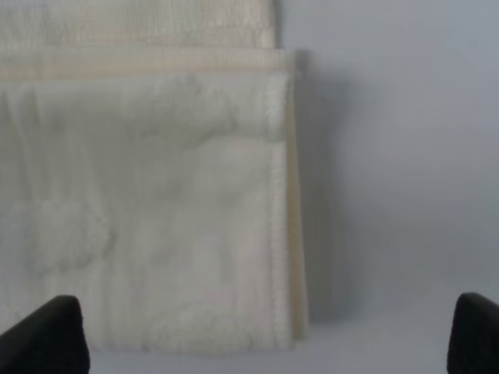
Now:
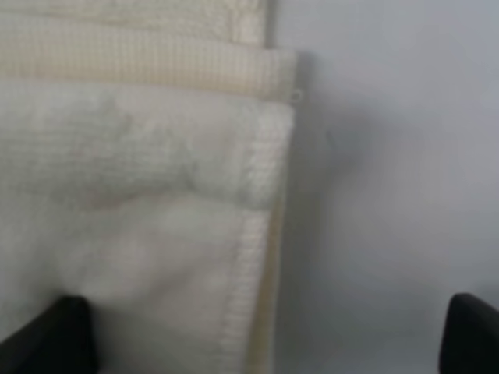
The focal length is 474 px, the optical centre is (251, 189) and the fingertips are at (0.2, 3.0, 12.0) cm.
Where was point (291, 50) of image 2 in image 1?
[292, 48]
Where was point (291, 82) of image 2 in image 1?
[293, 66]
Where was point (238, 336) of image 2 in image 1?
[279, 231]
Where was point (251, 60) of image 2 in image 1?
[266, 55]
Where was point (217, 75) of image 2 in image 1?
[247, 65]
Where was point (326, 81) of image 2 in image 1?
[319, 64]
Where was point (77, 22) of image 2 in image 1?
[170, 48]
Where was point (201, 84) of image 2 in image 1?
[238, 70]
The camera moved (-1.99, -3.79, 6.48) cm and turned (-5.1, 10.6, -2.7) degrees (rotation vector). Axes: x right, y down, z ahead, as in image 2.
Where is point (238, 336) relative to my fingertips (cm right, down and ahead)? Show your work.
In image 1: (279, 231)
Lens distortion: small
With the camera's turn undone = (279, 231) rotated by (5.1, -10.6, 2.7) degrees = (190, 188)
Shift in y = 188 − 336 = -148 px
Pixels from centre = 188 − 189 = -1 px
Depth = (focal length × move down − pixels from centre × move ahead) ÷ shift = (474 × (-3.79) − (-1) × 6.48) ÷ (-148) = (-1796.46 − (-6.48)) ÷ (-148) = -1789.98 ÷ (-148) = 12.1 cm
Right of the camera = (x − centre x) × depth ÷ focal length = (238 − 251) × 12.1 ÷ 474 = -0.3 cm
Down from the camera = (y − centre y) × depth ÷ focal length = (336 − 189) × 12.1 ÷ 474 = 3.8 cm
From the fingertips = (right, down, depth) − fingertips = (-0.3, 3.8, 12.1) − (0.2, 3.0, 12.0) = (-0.5, 0.8, 0.1) cm
Between the fingers? yes
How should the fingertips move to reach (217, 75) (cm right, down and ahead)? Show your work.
In image 1: (247, 65)
Lens distortion: small
With the camera's turn undone = (247, 65) rotated by (5.1, -10.6, 2.7) degrees = (164, 14)
Shift in y = 14 − 75 = -61 px
Pixels from centre = 14 − 189 = -175 px
Depth = (focal length × move down − pixels from centre × move ahead) ÷ shift = (474 × (-3.79) − (-175) × 6.48) ÷ (-61) = (-1796.46 − (-1134)) ÷ (-61) = -662.46 ÷ (-61) = 10.9 cm
Right of the camera = (x − centre x) × depth ÷ focal length = (217 − 251) × 10.9 ÷ 474 = -0.8 cm
Down from the camera = (y − centre y) × depth ÷ focal length = (75 − 189) × 10.9 ÷ 474 = -2.6 cm
From the fingertips = (right, down, depth) − fingertips = (-0.8, -2.6, 10.9) − (0.2, 3.0, 12.0) = (-1.0, -5.6, -1.1) cm
Between the fingers? no
